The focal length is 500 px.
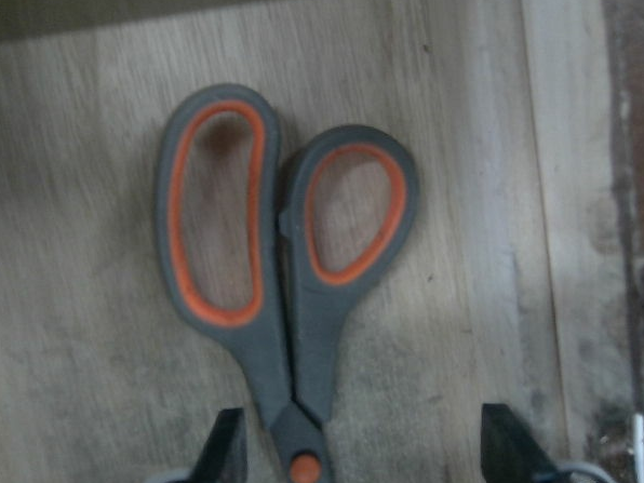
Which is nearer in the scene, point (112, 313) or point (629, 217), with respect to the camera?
point (629, 217)

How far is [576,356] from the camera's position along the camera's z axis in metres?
0.123

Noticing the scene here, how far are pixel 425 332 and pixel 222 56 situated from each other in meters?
0.108

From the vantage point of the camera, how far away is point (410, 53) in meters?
0.154

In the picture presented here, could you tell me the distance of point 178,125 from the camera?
145mm

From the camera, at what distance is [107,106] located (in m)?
0.148

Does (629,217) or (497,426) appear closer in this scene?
(629,217)

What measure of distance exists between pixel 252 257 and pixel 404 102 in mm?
67

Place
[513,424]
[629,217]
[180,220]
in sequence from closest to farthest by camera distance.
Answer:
1. [629,217]
2. [513,424]
3. [180,220]

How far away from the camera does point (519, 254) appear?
133mm

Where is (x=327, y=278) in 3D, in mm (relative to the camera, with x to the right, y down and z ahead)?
(2, 11, 155)

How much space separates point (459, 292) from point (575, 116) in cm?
7.4

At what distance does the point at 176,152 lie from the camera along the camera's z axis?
146mm

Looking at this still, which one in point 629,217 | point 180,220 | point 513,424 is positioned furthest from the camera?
point 180,220

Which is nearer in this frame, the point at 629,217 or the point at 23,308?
the point at 629,217

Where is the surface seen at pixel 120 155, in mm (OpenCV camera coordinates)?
(-60, -26, 150)

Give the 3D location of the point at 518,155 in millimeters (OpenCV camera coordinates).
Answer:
(50, -22, 127)

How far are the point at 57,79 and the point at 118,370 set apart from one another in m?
0.090

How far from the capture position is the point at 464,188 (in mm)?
155

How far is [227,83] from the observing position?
149mm

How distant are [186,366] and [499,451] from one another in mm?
97

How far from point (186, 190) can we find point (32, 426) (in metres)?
0.090

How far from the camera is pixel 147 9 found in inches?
5.75
